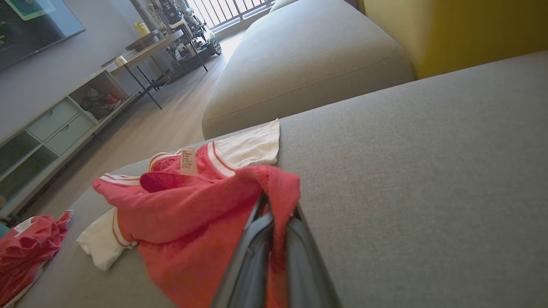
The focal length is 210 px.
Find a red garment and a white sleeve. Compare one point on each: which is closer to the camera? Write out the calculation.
Red garment: at (183, 212), depth ≈ 19.9 cm
White sleeve: at (248, 149), depth ≈ 31.5 cm
Comparison: 19.9 < 31.5
Closer to the camera: red garment
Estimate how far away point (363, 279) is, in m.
0.149
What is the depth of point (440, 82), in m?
0.266
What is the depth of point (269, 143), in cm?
30.6
